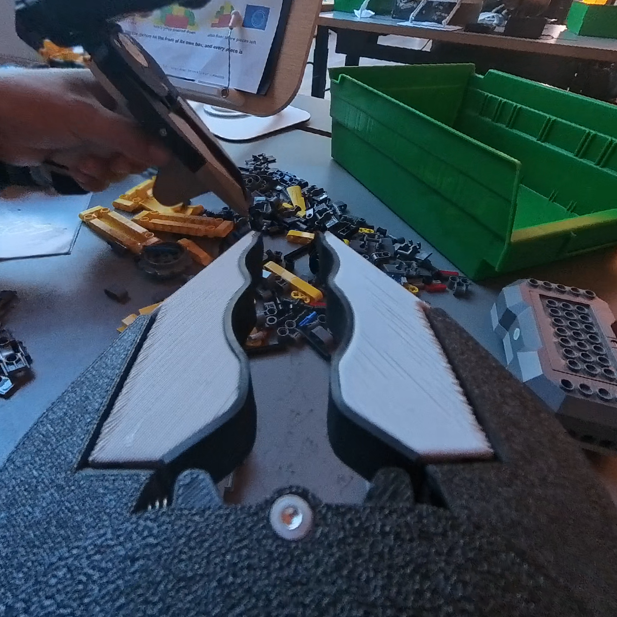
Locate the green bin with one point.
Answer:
[527,175]

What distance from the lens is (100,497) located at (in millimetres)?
59

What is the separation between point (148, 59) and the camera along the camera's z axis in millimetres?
267

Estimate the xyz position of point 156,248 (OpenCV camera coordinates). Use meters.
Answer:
(-0.117, -0.048, 0.282)

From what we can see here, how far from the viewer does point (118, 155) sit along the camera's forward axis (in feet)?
0.905

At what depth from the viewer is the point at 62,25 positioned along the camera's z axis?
21.6 cm

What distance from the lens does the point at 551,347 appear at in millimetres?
210

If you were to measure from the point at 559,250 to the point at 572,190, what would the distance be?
155 millimetres

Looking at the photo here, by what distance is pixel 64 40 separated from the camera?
0.222 m

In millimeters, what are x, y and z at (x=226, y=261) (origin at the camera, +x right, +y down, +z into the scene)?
(-25, -15, 114)

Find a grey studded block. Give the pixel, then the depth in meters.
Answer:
(575, 355), 0.206 meters

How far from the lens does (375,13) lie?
1639 mm

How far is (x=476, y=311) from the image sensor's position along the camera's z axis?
0.931 feet

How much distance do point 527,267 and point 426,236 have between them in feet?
0.272

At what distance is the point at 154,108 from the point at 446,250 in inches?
9.85

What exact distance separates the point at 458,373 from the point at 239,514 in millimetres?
51
